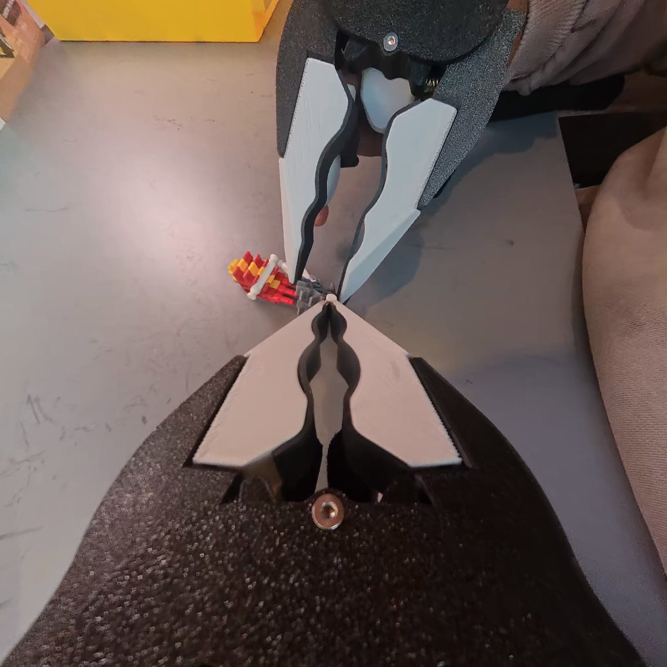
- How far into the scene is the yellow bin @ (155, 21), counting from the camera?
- about 0.319 metres
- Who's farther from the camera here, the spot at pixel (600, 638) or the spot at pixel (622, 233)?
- the spot at pixel (622, 233)
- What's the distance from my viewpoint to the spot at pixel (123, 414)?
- about 0.167 metres
